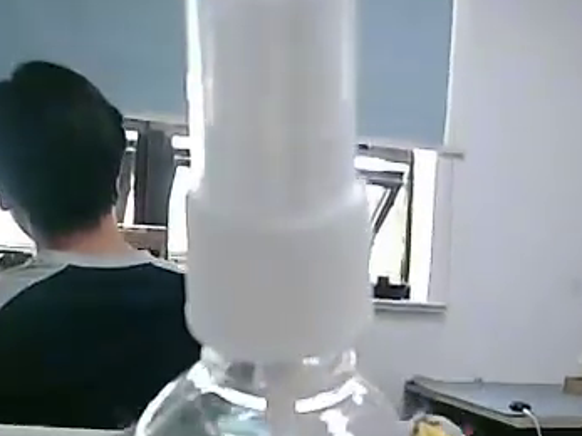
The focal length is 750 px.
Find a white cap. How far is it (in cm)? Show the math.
Location: (277, 210)
Opposite edges: (192, 157), (354, 157)
Apparent span = 354 - 192 = 162 px
Real span ≈ 2.0 cm
Depth = focal length · real span / apparent span = 750 · 2.0 / 162 = 9.3 cm
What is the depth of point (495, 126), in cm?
299.2
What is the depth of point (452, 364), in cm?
296.5
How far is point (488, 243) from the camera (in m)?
3.012
